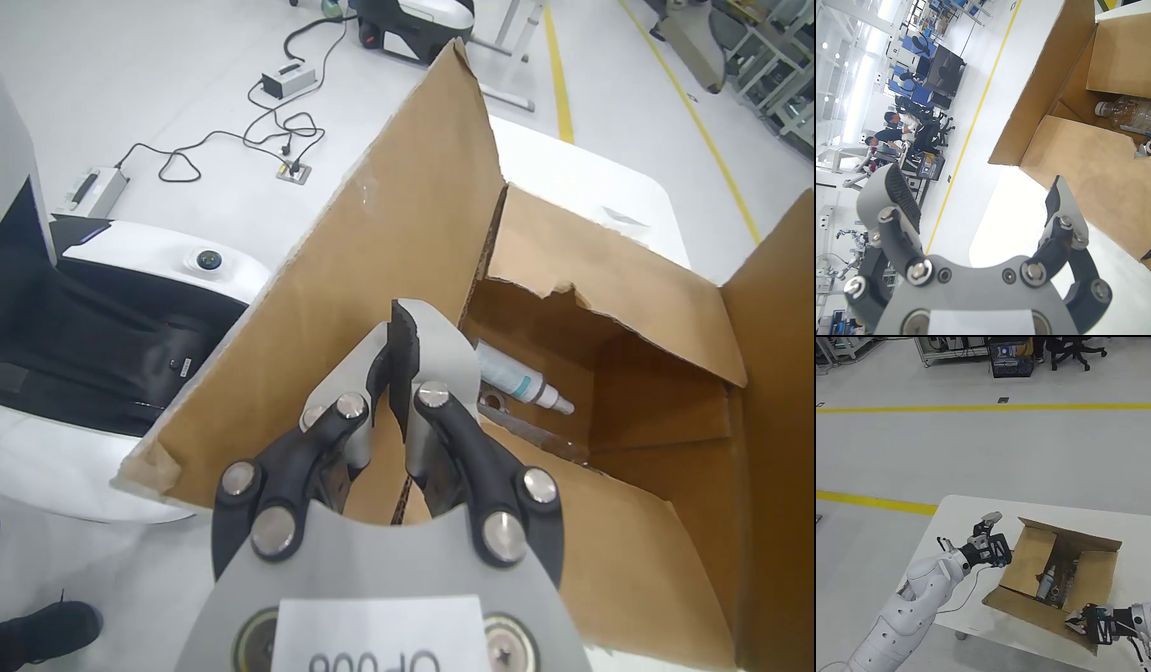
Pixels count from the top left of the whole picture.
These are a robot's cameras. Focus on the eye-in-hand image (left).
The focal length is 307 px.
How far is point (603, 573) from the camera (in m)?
0.17
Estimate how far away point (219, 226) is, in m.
1.15
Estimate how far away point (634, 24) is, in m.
2.87
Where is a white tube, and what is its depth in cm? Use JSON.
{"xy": [520, 382], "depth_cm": 33.0}
